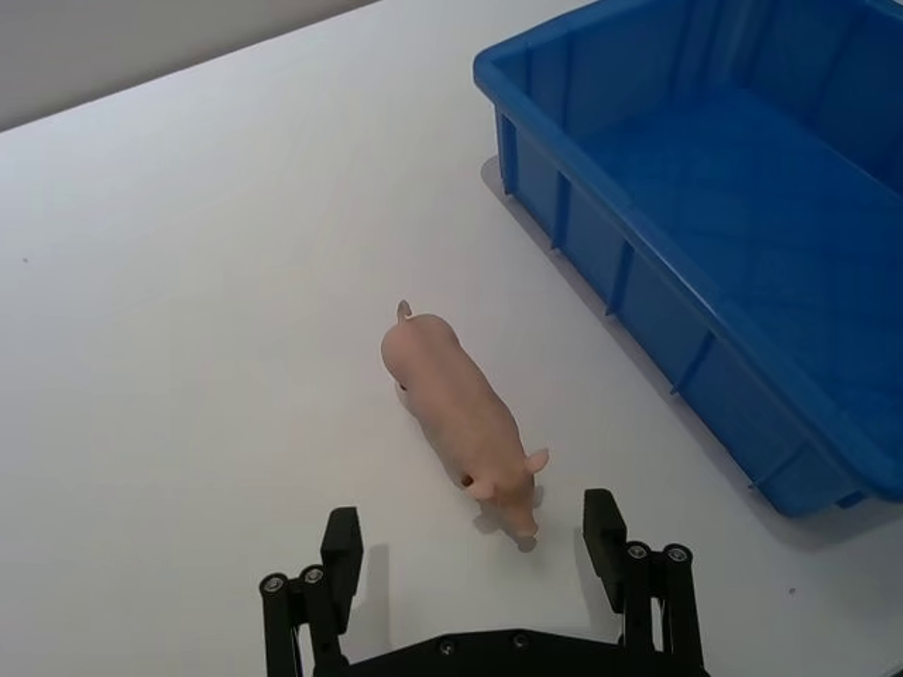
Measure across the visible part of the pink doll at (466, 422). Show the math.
Physical size ≈ 8.5 cm
Edge pixels: (392, 326), (534, 510)
Apparent size = √((534 − 392)² + (510 − 326)²) = 232 px
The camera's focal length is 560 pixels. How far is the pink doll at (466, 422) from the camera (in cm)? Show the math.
Depth = focal length × physical size / apparent size = 560 × 8.5 / 232 = 20.5 cm
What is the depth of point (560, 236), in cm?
26.9
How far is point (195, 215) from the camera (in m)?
0.319
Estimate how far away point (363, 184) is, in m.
0.322
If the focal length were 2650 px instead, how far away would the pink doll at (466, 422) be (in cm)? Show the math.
Depth = focal length × physical size / apparent size = 2650 × 8.5 / 232 = 97.1 cm
